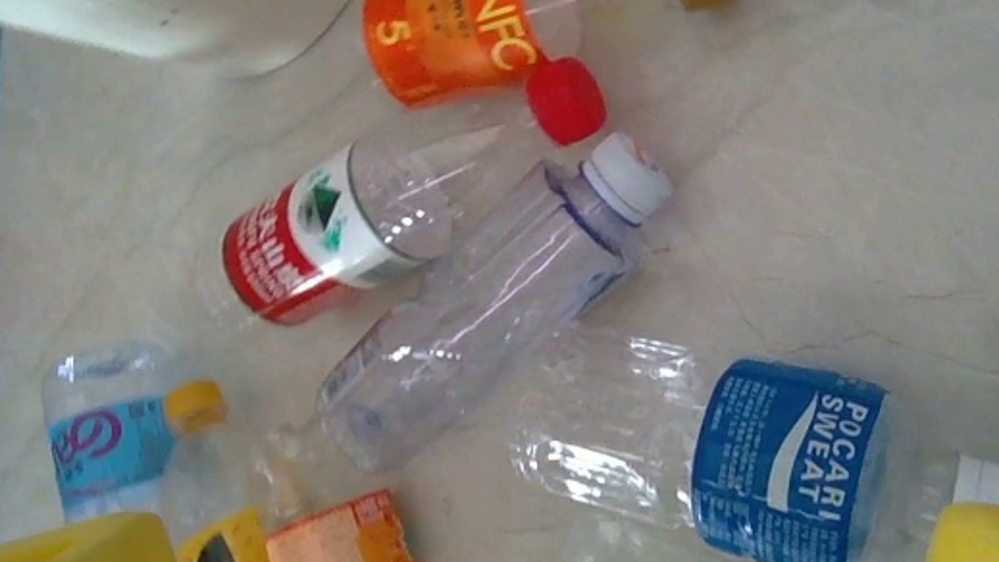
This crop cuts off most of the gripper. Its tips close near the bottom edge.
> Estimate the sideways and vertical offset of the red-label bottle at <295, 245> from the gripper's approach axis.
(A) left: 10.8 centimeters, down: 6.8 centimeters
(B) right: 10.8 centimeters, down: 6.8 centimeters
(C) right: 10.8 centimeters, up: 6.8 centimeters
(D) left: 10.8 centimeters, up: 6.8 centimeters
(A)
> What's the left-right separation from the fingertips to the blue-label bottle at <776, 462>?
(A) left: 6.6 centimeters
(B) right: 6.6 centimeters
(B)
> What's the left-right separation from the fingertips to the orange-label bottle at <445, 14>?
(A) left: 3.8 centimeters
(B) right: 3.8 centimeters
(A)
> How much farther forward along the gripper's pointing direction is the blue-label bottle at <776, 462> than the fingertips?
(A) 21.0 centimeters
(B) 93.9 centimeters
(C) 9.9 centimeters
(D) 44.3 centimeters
(C)
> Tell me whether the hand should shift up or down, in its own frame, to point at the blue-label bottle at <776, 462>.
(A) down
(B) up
(A)
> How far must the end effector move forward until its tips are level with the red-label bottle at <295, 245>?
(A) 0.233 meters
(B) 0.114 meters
(A)
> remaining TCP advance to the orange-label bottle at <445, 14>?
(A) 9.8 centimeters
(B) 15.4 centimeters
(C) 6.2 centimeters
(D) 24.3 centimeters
(D)
